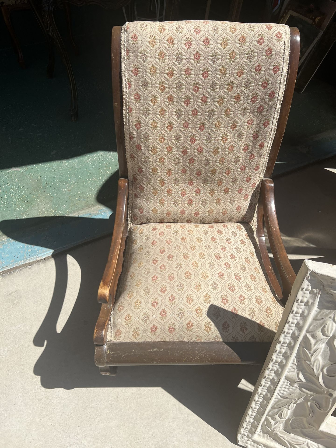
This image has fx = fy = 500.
The camera sees the wooden armrest at <274, 242> at a depth of 1.6 meters.
Seen from the camera, the upholstered seat cushion lies at a depth of 1.5 meters.
Between the wooden armrest at <274, 242> and point <171, 322>, the distance is 0.4 meters.
Comparing point <291, 51> with point <34, 370>, the nearer to the camera is point <291, 51>.
When the upholstered chair back and point <296, 233> are compared by distance to the camera, the closer is the upholstered chair back.
Judging by eye, point <171, 322> is 1.4 meters from the camera.
